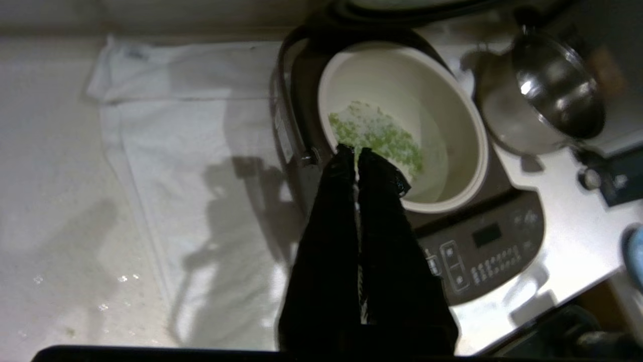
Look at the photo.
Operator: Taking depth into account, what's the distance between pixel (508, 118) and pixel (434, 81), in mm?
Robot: approximately 271 millimeters
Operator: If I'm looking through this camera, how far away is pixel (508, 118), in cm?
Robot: approximately 63.6 centimeters
